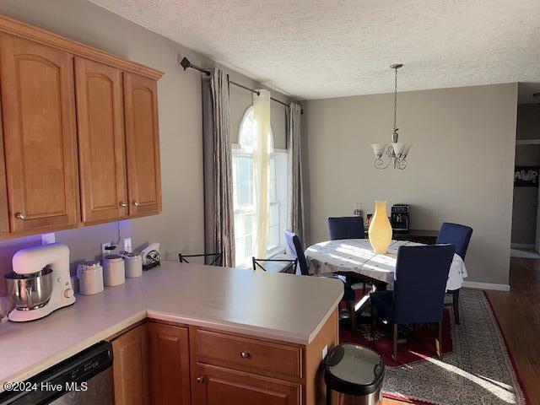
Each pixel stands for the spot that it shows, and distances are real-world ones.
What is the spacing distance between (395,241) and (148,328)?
316 cm

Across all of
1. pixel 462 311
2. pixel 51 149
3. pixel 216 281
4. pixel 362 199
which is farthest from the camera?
pixel 362 199

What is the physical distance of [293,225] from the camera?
17.5 ft

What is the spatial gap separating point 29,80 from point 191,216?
72.1 inches

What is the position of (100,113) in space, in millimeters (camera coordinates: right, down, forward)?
(-910, -479, 2039)

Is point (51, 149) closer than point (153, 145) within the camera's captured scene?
Yes

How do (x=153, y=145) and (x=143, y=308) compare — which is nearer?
(x=143, y=308)

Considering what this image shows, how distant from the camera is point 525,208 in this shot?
7430 mm

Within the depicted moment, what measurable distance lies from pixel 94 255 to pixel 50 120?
97 cm

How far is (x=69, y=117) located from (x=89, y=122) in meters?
0.12

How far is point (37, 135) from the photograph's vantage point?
1.70m

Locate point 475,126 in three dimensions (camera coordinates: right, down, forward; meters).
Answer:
(2.73, -1.01, 5.04)

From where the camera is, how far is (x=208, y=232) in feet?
11.3

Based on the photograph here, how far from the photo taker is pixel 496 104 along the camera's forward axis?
4.91 m

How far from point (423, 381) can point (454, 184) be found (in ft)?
10.2

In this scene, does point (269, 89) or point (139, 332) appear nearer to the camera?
point (139, 332)

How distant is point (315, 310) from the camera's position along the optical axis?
190 centimetres

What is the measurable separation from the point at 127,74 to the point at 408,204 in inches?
171

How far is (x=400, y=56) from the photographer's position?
141 inches

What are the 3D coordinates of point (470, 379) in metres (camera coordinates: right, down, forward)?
(1.54, 1.36, 2.92)

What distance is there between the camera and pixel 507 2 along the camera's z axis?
238 cm

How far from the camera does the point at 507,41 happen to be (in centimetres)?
316

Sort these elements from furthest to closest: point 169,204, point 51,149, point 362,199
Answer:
point 362,199
point 169,204
point 51,149
